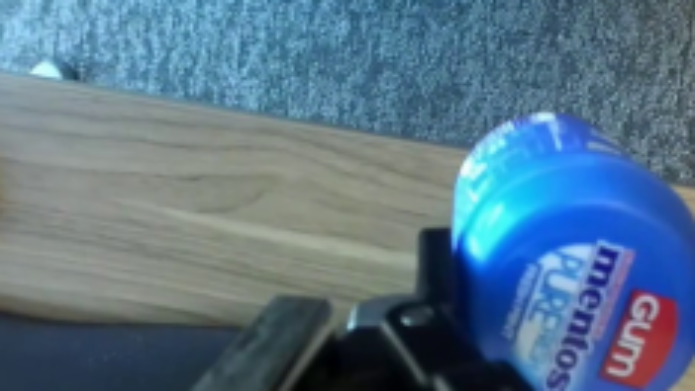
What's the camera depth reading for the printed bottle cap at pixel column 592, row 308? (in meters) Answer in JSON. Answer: {"estimate_m": 0.141}
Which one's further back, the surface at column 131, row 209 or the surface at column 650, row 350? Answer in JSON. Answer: {"estimate": "surface at column 131, row 209"}
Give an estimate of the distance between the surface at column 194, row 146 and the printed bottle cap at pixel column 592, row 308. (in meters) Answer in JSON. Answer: {"estimate_m": 0.255}
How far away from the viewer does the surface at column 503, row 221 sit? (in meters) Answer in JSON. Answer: {"estimate_m": 0.143}
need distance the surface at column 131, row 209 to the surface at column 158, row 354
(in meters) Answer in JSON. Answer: {"estimate_m": 0.070}
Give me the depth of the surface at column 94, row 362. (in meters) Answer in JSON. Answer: {"estimate_m": 0.367}
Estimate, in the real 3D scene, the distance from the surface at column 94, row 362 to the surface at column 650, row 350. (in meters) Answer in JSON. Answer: {"estimate_m": 0.289}
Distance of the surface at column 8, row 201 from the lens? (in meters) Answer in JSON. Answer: {"estimate_m": 0.392}
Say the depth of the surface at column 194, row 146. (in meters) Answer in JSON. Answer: {"estimate_m": 0.363}
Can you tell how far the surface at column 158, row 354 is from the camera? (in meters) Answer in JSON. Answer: {"estimate_m": 0.359}
